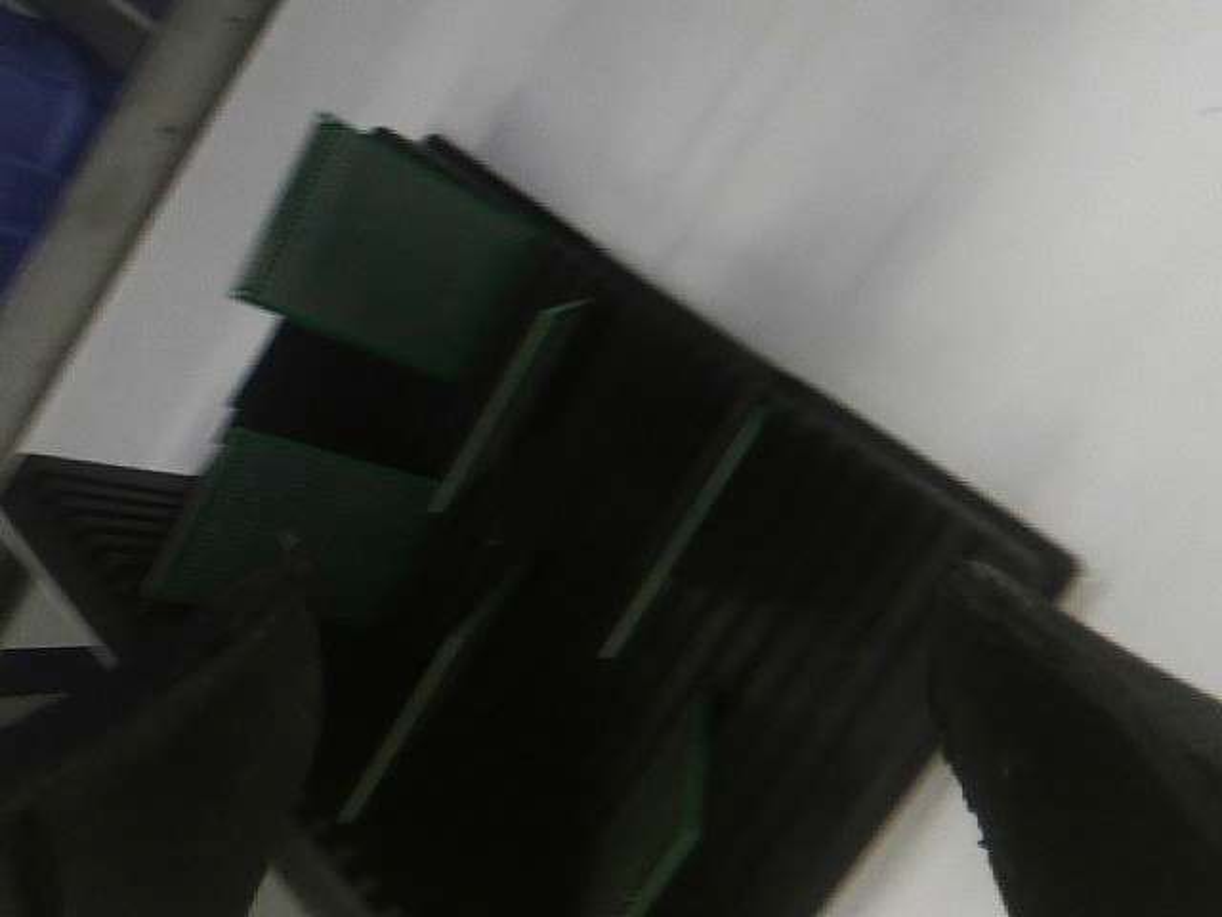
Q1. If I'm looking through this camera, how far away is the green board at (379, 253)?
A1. 280 millimeters

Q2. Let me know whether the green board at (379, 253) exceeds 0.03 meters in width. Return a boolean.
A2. true

